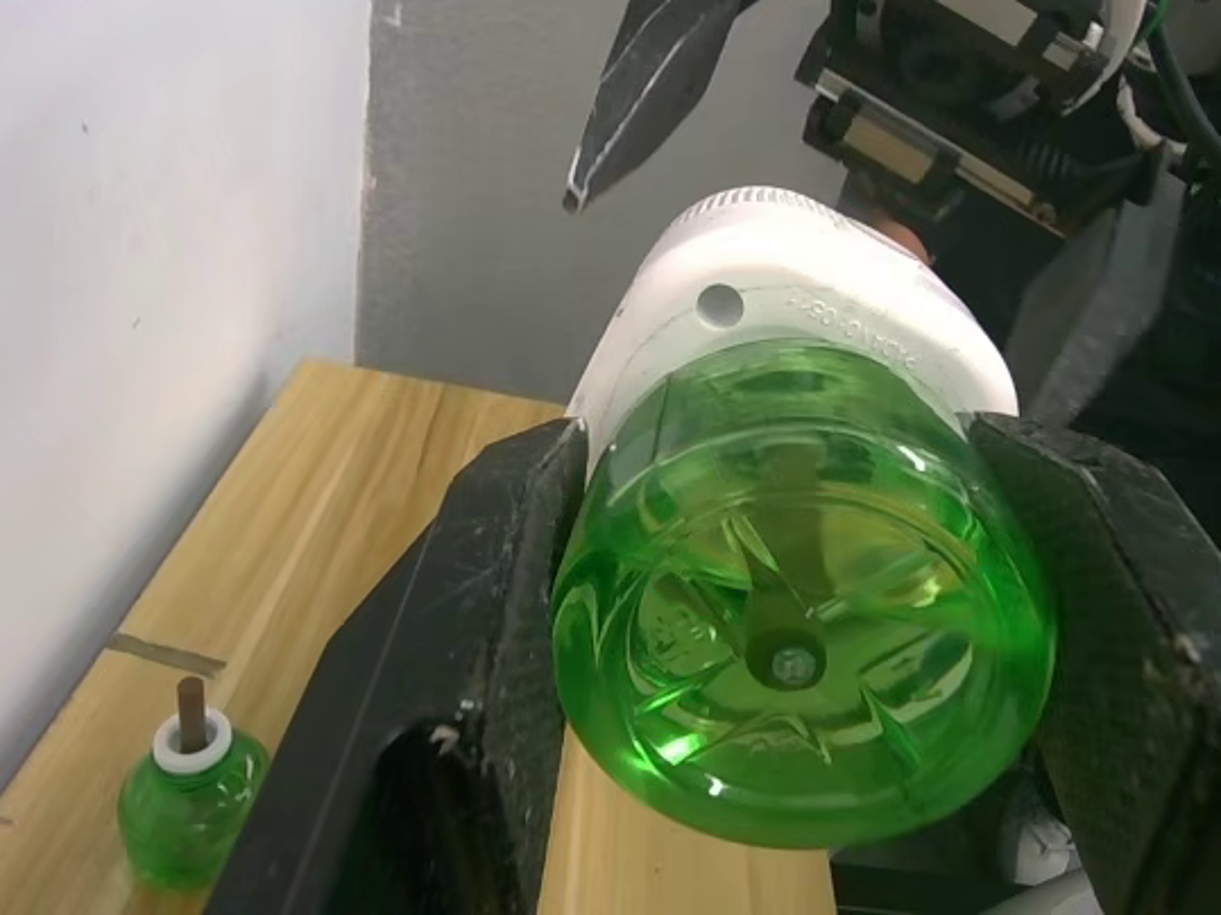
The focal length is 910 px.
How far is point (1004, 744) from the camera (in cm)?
7.8
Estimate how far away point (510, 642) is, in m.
0.065
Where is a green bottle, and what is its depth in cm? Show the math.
Position in the image: (805, 621)
Edge pixels: (577, 525), (1048, 682)
Apparent size = √((1048 - 577)² + (682 - 525)²) = 496 px
Physical size ≈ 4.3 cm
Distance from the camera = focal length · physical size / apparent size = 910 · 4.3 / 496 = 7.9 cm
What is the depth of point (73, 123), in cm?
33.6
